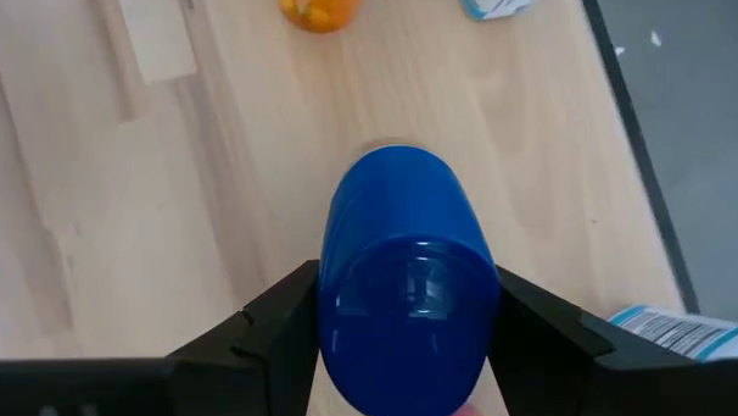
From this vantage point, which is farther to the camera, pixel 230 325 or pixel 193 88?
pixel 193 88

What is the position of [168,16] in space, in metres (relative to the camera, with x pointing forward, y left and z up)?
(0.313, 0.161, 0.154)

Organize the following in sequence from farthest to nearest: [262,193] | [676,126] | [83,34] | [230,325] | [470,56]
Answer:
[676,126]
[83,34]
[470,56]
[262,193]
[230,325]

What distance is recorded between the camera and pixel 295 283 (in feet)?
0.287

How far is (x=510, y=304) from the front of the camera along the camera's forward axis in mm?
84

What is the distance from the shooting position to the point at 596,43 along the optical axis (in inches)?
8.56

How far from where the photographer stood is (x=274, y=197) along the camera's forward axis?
0.574 ft

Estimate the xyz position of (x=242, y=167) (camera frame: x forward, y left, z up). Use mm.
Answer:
(316, 101, 32)

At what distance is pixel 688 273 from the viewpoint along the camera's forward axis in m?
1.158

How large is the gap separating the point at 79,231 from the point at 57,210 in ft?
0.071

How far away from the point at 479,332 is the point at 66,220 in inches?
12.56

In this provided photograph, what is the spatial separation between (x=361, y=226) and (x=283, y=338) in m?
0.031

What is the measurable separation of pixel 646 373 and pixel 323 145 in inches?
5.97

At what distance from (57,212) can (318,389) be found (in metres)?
0.248

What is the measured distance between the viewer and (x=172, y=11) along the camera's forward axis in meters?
0.314

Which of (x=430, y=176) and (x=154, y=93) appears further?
(x=154, y=93)

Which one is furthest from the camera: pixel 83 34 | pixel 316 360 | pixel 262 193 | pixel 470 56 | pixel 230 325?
pixel 83 34

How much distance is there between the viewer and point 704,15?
124.0 centimetres

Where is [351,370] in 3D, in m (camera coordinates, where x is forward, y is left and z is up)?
(0.085, 0.004, -0.035)

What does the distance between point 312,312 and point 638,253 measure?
0.203 meters

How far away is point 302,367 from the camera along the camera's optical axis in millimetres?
81

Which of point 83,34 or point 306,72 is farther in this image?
point 83,34

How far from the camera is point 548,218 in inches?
8.00
